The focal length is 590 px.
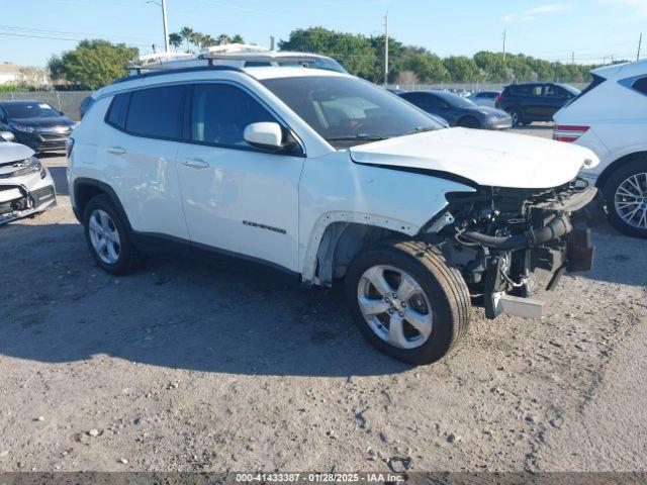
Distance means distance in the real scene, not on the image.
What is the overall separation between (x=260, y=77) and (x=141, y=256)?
7.52ft

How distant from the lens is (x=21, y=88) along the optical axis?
178ft

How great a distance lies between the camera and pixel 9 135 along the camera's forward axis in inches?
434

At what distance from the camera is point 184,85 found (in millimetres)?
4812

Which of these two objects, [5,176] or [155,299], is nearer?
[155,299]

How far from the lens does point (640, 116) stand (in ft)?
20.7

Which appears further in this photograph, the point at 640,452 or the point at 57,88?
the point at 57,88

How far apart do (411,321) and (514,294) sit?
2.40 ft

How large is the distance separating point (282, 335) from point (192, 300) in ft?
3.68

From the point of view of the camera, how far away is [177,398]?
11.5 ft

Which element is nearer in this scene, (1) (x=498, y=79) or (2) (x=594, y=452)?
(2) (x=594, y=452)

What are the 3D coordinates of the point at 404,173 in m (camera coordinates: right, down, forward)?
(0.49, -0.41, 3.51)

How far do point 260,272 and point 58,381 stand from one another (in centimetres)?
153

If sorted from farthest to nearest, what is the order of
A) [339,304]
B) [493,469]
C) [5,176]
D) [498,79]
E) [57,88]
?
[498,79] → [57,88] → [5,176] → [339,304] → [493,469]

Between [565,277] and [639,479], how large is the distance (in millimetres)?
2735

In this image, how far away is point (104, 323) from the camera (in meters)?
4.61

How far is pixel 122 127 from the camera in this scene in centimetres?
534

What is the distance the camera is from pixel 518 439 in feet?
9.91

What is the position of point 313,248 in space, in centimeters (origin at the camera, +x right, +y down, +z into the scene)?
(-7, 4, 397)

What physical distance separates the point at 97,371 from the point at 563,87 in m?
21.8

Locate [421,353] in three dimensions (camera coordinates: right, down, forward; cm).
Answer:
(61, 69, 365)

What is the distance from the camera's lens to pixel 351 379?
3.65m

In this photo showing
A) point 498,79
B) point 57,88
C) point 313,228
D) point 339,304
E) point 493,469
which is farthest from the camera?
point 498,79
